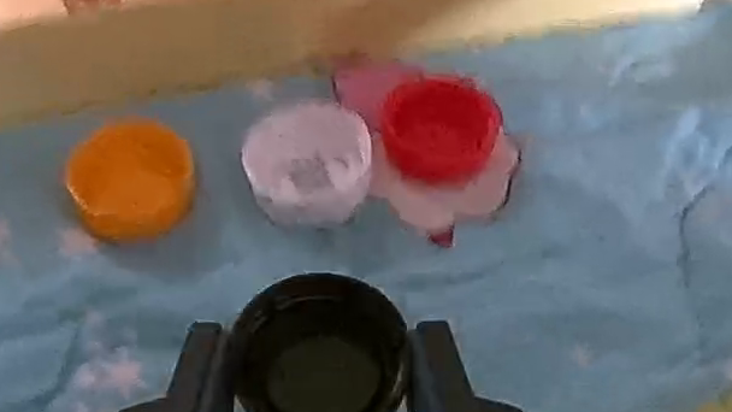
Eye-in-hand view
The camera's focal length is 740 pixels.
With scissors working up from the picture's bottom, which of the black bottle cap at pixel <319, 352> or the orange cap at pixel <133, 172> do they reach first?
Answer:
The black bottle cap.
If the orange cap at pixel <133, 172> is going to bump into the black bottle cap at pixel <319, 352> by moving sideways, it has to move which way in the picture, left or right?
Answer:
Right.
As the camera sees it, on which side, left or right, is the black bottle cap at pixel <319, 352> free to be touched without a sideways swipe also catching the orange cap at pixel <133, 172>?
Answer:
Right.
